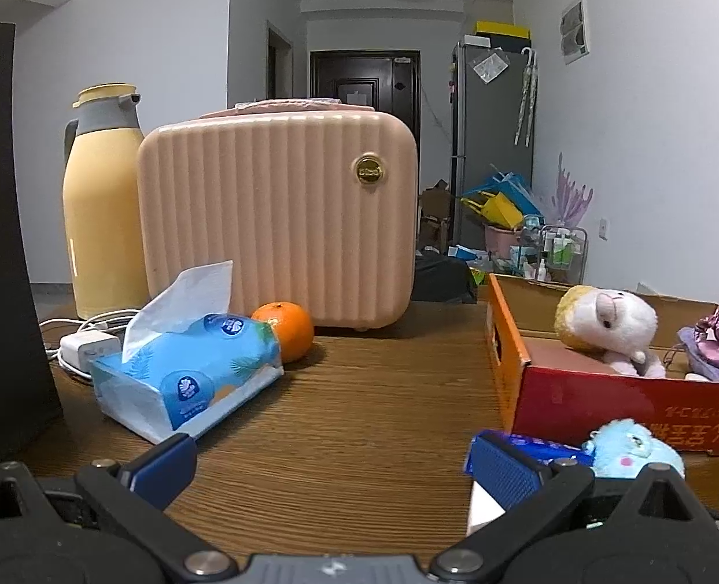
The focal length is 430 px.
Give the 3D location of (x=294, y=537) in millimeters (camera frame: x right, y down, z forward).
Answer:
(-35, 135, 209)

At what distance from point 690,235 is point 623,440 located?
1.250 metres

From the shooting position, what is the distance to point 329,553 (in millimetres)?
200

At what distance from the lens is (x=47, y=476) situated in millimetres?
226

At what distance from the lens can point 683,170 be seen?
3.540 feet

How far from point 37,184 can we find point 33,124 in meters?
0.506

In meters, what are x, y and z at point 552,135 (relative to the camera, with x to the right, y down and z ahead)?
(1.203, -0.993, 2.393)

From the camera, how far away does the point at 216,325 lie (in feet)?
1.125

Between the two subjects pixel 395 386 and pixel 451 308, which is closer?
pixel 395 386

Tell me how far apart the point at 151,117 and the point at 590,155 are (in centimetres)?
261.3

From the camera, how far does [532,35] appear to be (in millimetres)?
2549

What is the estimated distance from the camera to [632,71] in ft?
4.311

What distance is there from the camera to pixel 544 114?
250.2 cm

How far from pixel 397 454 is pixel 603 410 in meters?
0.149

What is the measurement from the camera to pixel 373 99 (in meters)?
4.436

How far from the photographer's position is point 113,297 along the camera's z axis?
498mm

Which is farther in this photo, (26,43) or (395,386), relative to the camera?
(26,43)

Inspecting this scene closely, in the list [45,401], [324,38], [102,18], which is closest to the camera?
[45,401]

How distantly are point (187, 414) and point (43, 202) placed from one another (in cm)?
350.0

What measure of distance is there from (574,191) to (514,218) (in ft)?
1.489

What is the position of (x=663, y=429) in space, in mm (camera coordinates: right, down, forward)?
(228, 95, 251)

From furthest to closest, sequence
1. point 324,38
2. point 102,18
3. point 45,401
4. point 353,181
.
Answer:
point 324,38 > point 102,18 > point 353,181 > point 45,401

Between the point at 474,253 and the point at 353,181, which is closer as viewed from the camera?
the point at 353,181
